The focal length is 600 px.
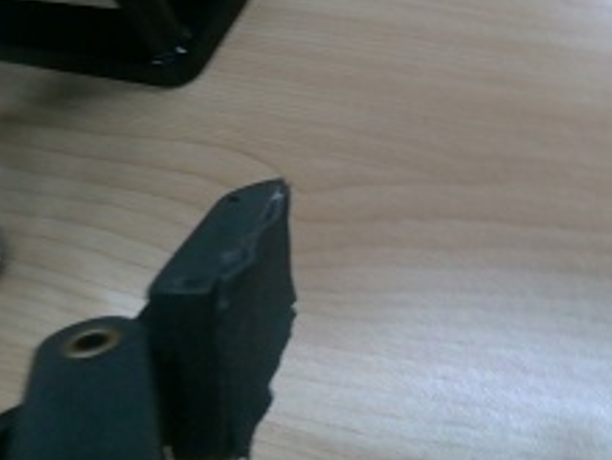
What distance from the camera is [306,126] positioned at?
0.741ft

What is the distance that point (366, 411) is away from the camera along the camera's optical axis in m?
0.169

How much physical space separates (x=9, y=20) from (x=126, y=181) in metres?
0.115

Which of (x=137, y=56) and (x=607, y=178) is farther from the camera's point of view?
(x=137, y=56)

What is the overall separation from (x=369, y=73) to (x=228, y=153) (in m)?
0.062

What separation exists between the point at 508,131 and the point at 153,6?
141 millimetres

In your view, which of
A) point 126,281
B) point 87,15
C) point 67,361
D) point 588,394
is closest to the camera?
point 67,361

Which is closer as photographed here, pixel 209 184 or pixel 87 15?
pixel 209 184

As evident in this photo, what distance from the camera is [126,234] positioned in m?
0.223

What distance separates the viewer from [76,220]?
0.763 feet

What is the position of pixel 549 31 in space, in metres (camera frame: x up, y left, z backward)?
(0.076, -0.094, -0.216)

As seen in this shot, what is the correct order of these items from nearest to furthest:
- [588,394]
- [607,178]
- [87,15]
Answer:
[588,394]
[607,178]
[87,15]

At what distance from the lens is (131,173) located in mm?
237

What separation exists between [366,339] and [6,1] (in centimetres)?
24.0

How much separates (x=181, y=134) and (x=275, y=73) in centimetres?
4.4

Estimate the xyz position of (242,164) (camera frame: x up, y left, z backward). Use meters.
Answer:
(0.024, 0.022, -0.224)

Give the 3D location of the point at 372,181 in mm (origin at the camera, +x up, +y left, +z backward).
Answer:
(17, -23, -205)

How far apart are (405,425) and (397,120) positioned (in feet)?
0.347

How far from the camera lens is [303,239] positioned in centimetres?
20.2

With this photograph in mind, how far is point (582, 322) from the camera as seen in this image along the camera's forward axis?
6.38 inches

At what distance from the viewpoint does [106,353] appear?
0.070 m

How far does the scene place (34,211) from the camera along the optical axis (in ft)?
0.788
